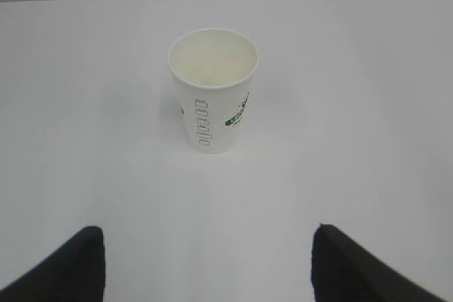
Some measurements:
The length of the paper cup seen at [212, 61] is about 12.6 centimeters.
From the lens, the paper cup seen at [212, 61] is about 40.8 centimeters away.
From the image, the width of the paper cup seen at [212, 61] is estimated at 7.4 centimeters.
